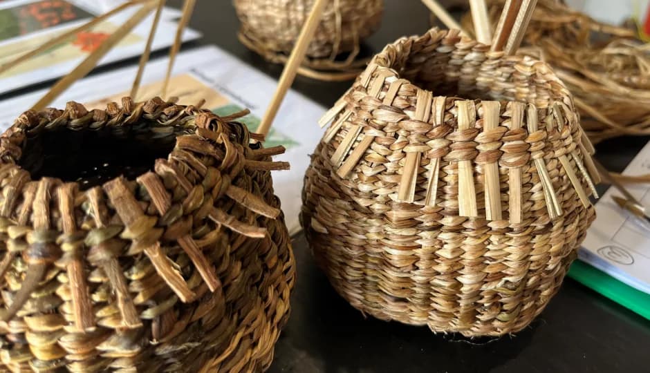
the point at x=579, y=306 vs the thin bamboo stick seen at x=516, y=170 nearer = The thin bamboo stick seen at x=516, y=170.
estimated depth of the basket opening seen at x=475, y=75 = 37.3 centimetres.
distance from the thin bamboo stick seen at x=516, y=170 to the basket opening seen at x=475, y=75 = 7.5 centimetres.
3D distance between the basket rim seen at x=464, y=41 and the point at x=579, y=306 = 14.7 centimetres.
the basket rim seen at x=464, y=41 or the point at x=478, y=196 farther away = The basket rim seen at x=464, y=41.
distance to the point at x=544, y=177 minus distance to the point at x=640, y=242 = -10.9 centimetres.
